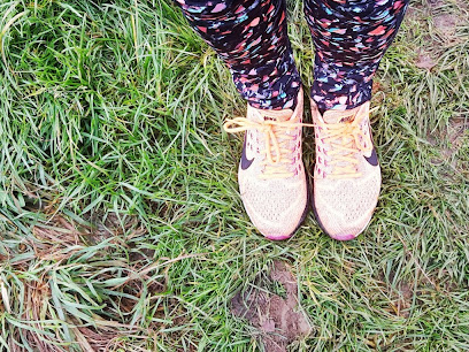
the pale pink sneaker @ (273, 169) broader than 4 cm Answer: yes
